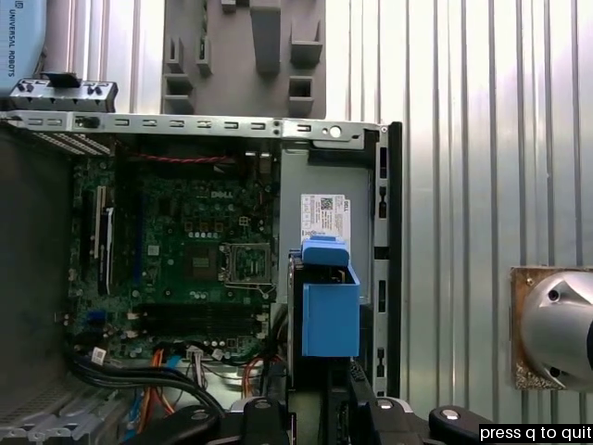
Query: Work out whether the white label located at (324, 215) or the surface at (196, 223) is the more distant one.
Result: the surface at (196, 223)
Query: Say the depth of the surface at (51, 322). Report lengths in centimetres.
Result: 40.9 cm
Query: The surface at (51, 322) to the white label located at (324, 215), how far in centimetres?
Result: 33.6 cm
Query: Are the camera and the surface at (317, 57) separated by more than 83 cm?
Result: no
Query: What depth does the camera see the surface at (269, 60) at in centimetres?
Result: 44.5 cm
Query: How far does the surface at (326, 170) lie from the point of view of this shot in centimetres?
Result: 31.7 cm
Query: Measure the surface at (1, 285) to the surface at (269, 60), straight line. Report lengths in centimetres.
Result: 36.2 cm
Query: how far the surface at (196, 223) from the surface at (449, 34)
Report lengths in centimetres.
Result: 42.1 cm
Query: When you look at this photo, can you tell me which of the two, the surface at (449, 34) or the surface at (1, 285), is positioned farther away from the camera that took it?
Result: the surface at (449, 34)
